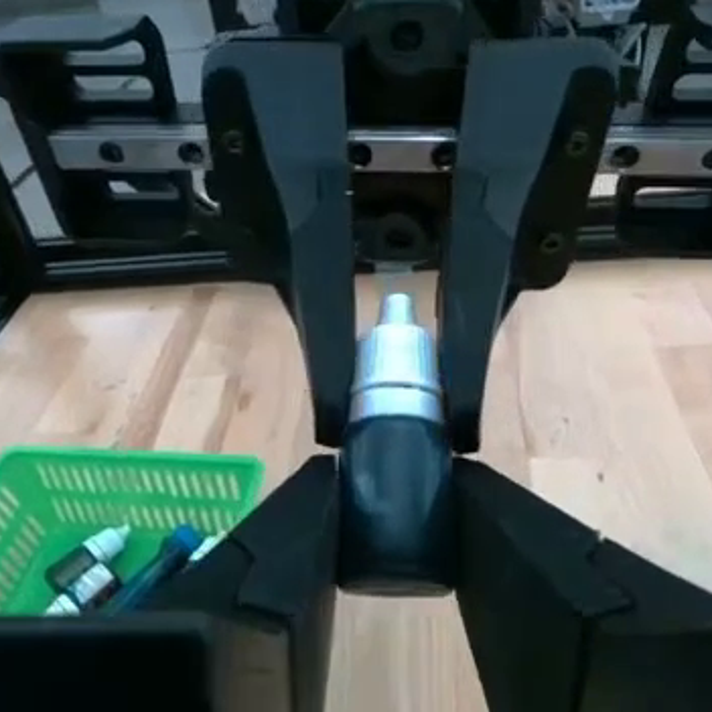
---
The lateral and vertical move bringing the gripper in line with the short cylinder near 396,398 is 0.0 centimeters right and 1.6 centimeters up.
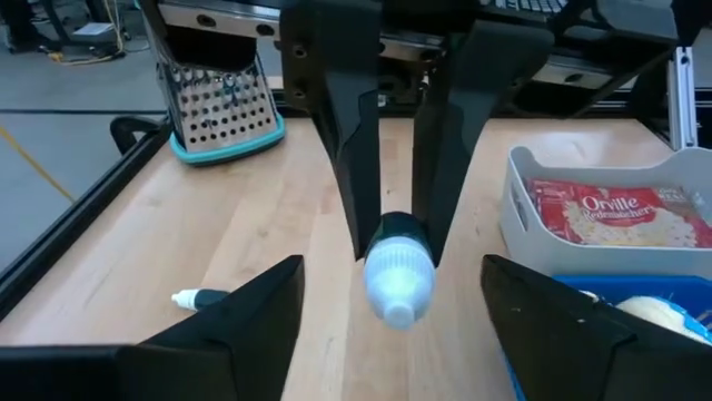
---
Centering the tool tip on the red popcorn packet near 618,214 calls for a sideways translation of 23.1 centimeters right.
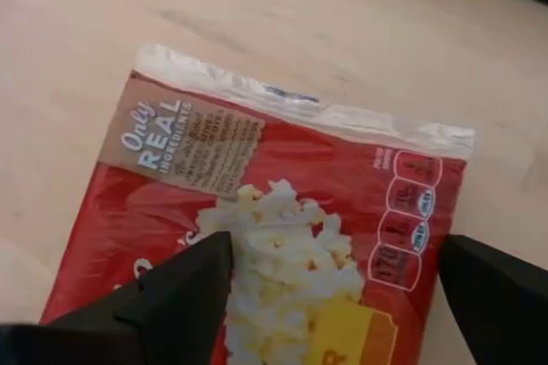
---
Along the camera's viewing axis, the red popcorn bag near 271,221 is 10.4 centimeters out.
